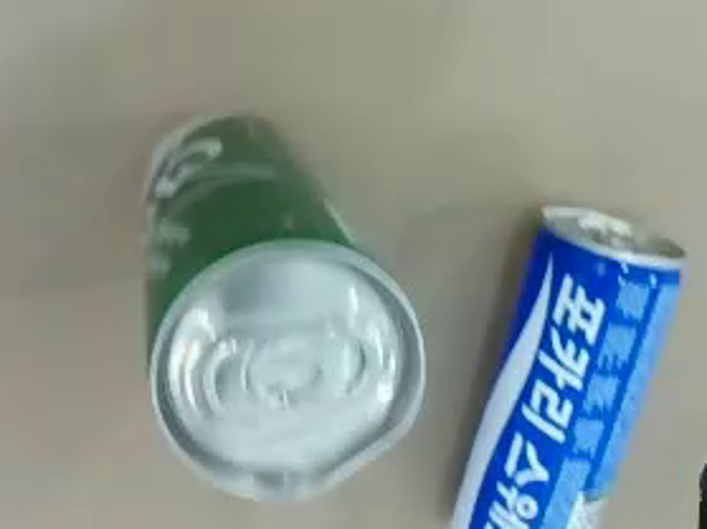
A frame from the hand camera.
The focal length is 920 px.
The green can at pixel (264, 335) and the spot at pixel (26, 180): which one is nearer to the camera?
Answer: green can at pixel (264, 335)
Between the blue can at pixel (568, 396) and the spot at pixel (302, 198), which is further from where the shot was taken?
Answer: blue can at pixel (568, 396)
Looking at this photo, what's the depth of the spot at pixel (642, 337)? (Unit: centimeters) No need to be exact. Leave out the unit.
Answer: 29
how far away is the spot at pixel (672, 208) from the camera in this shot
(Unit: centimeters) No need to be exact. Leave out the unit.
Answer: 33
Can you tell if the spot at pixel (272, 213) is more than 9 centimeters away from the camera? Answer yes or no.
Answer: Yes
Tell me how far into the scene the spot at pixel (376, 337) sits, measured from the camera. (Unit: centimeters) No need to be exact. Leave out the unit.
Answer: 17
